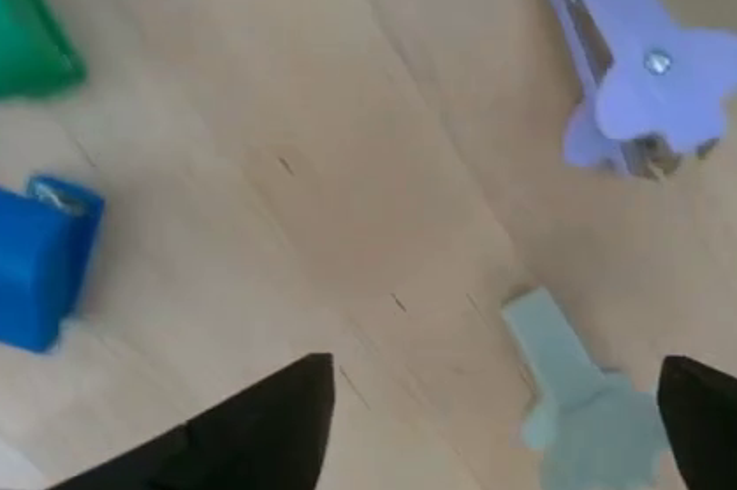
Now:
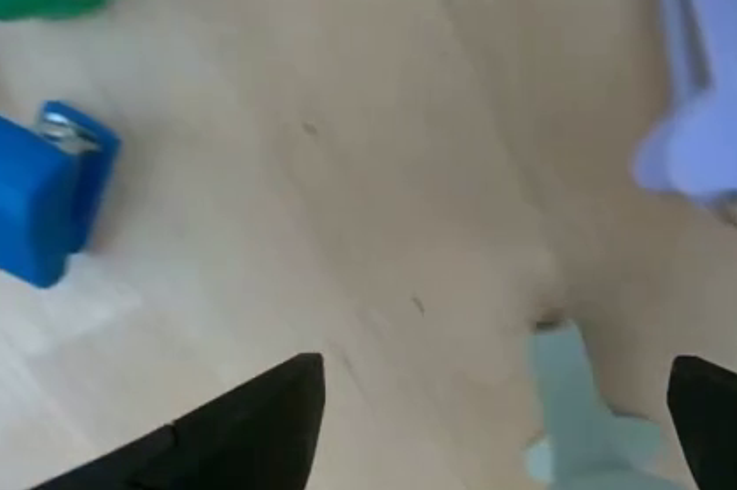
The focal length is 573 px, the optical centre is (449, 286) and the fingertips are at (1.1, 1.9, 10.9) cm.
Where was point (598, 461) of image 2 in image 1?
[594, 393]
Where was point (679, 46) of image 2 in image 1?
[578, 46]
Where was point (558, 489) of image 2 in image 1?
[563, 430]
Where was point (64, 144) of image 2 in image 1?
[60, 207]
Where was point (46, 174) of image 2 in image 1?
[50, 234]
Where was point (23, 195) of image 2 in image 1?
[29, 258]
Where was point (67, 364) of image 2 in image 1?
[66, 432]
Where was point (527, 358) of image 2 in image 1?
[505, 332]
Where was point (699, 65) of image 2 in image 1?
[599, 53]
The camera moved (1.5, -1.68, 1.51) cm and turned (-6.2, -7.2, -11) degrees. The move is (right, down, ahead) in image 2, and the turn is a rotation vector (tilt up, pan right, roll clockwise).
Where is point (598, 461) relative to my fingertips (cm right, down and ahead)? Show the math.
In image 1: (594, 393)
Lens distortion: small
Without the rotation = (594, 393) rotated by (6.2, 7.2, 11) degrees = (652, 366)
Disparity in y = 366 - 461 = -95 px
Pixels from centre = 366 - 286 = 80 px
Depth = (focal length · move down - pixels from centre · move ahead) / disparity = (573 · (-1.68) - 80 · 1.51) / (-95) = (-962.64 - 120.8) / (-95) = -1083.44 / (-95) = 11.4 cm
Right of the camera = (x - centre x) · depth / focal length = (598 - 449) · 11.4 / 573 = 3.0 cm
Down from the camera = (y - centre y) · depth / focal length = (461 - 286) · 11.4 / 573 = 3.5 cm
Offset = (right, down, depth) - fingertips = (3.0, 3.5, 11.4) - (1.1, 1.9, 10.9) = (1.9, 1.6, 0.5) cm
Would the fingertips close on that exact spot? maybe
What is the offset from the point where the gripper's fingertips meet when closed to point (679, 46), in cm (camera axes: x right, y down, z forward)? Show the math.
In image 1: (578, 46)
Lens distortion: small
Without the rotation = (578, 46) rotated by (6.2, 7.2, 11) degrees = (720, -3)
Disparity in y = -3 - 46 = -49 px
Pixels from centre = -3 - 286 = -289 px
Depth = (focal length · move down - pixels from centre · move ahead) / disparity = (573 · (-1.68) - (-289) · 1.51) / (-49) = (-962.64 - (-436.39)) / (-49) = -526.25 / (-49) = 10.7 cm
Right of the camera = (x - centre x) · depth / focal length = (679 - 449) · 10.7 / 573 = 4.3 cm
Down from the camera = (y - centre y) · depth / focal length = (46 - 286) · 10.7 / 573 = -4.5 cm
Offset = (right, down, depth) - fingertips = (4.3, -4.5, 10.7) - (1.1, 1.9, 10.9) = (3.2, -6.4, -0.2) cm
Would the fingertips close on that exact spot? no
